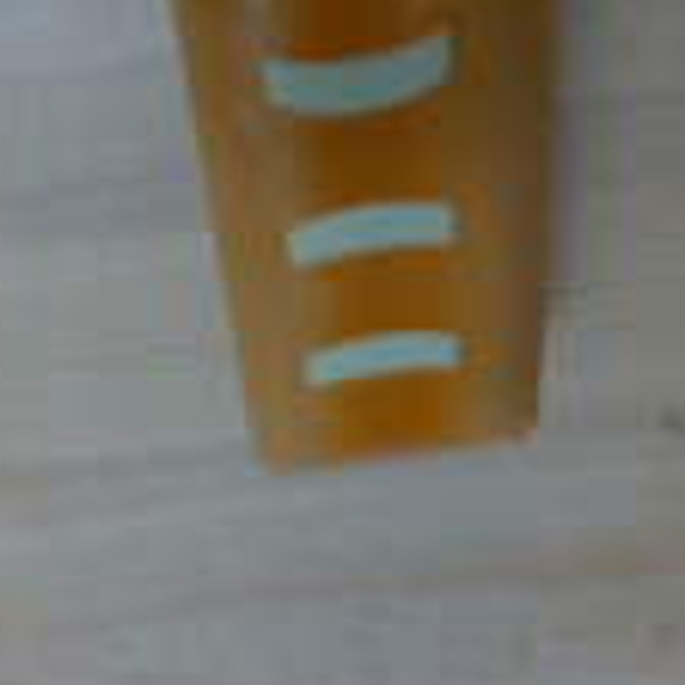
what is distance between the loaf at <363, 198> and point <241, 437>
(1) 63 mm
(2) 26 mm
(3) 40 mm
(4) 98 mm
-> 1
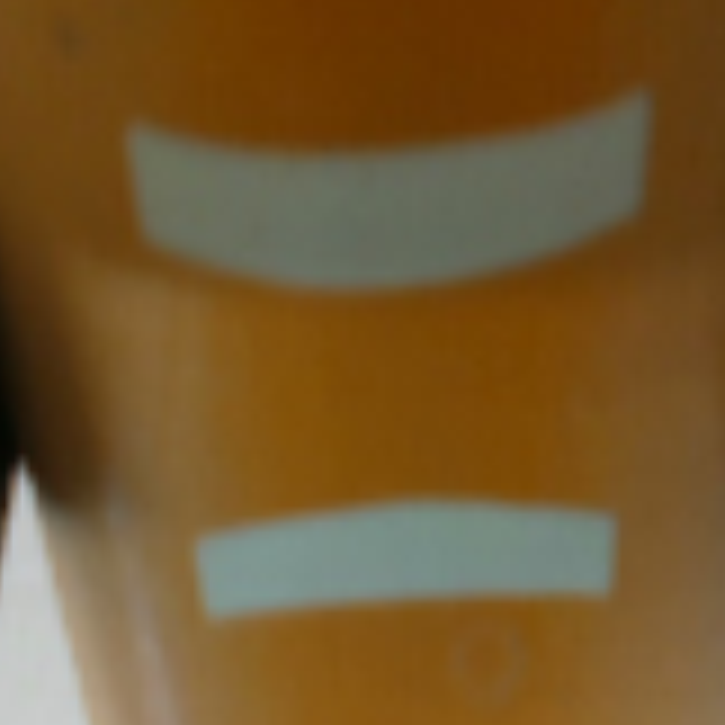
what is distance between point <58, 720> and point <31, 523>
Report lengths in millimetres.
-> 20 mm
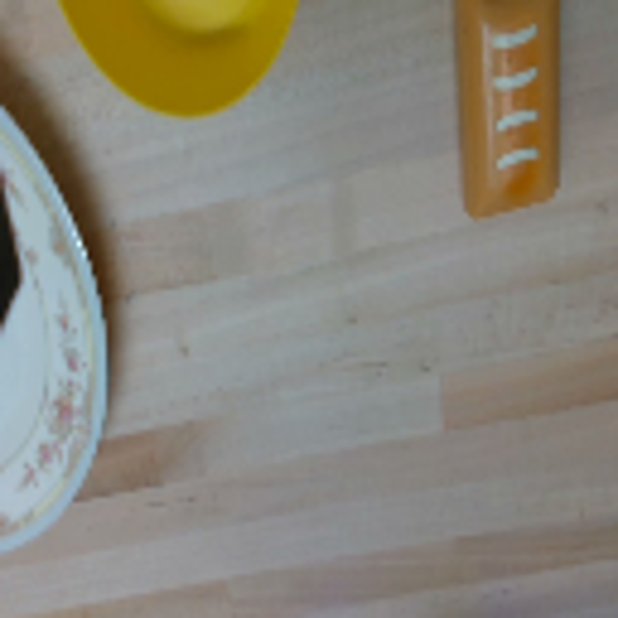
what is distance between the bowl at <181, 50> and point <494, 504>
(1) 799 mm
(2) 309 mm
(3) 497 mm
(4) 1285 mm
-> 2
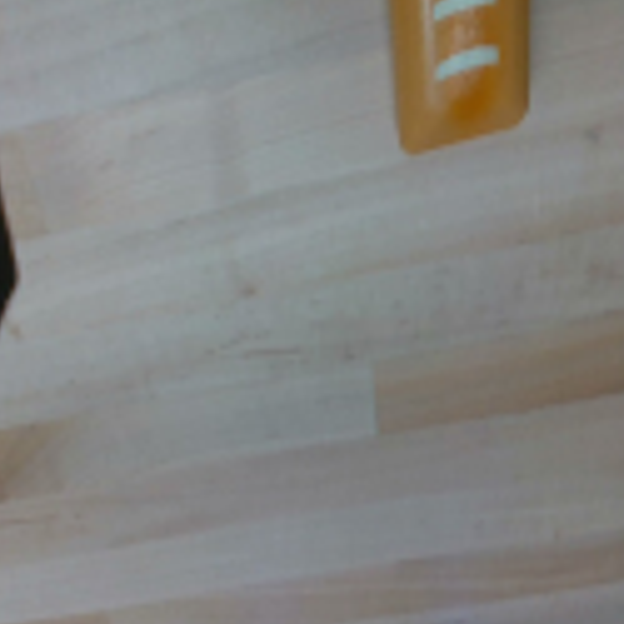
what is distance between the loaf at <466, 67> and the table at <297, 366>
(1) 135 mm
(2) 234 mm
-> 1
